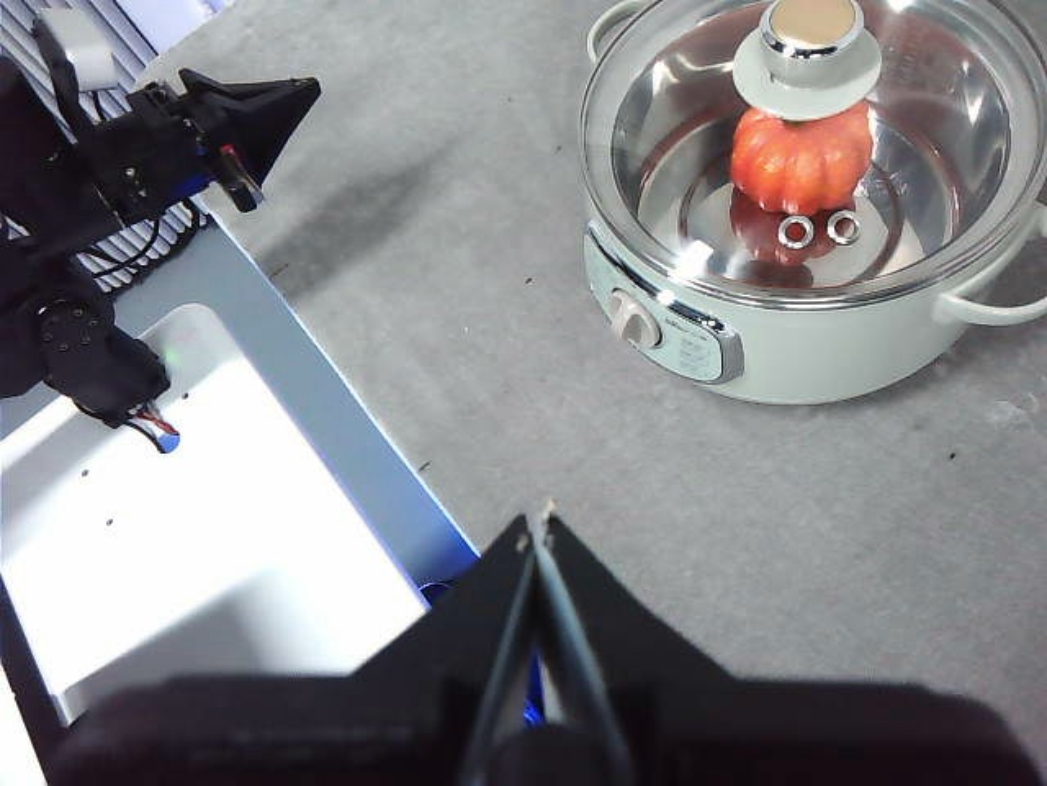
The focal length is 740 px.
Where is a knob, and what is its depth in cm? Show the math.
Location: (633, 326)
Edge pixels: (609, 300), (655, 346)
Span in pixels = √((655 − 609)² + (346 − 300)²) = 65 px
Actual span ≈ 3.8 cm
Depth = focal length × actual span ÷ span in pixels = 740 × 3.8 ÷ 65 = 43.3 cm
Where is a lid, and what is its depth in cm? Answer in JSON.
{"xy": [957, 172], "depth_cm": 44.0}
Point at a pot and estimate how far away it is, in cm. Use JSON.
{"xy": [835, 323], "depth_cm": 35.8}
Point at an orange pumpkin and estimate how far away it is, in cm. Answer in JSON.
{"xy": [794, 167], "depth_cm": 42.6}
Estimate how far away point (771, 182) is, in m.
0.44
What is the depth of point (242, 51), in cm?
72.7
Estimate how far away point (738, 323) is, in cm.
37.3
